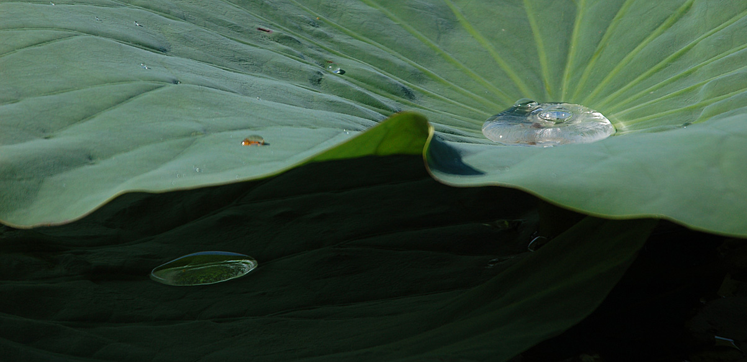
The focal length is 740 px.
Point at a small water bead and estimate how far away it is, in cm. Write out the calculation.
Pixel: (547, 125)
Edges: (482, 125), (611, 125)
Span in pixels = 611 - 482 = 129 px
Real span ≈ 5.0 cm
Depth = focal length × real span / span in pixels = 740 × 5.0 / 129 = 28.7 cm
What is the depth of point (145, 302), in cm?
21.4
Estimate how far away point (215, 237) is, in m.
0.213
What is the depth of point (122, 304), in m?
0.214
